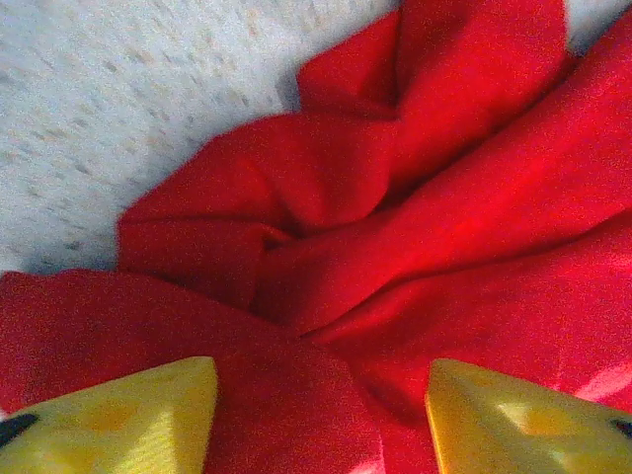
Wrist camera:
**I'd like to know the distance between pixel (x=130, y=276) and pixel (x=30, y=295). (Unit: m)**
0.027 metres

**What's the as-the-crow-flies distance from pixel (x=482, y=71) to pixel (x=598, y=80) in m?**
0.047 metres

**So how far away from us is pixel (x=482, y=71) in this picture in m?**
0.125 metres

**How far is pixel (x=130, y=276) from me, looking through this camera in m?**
0.108 metres

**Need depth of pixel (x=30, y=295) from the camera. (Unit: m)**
0.104 metres

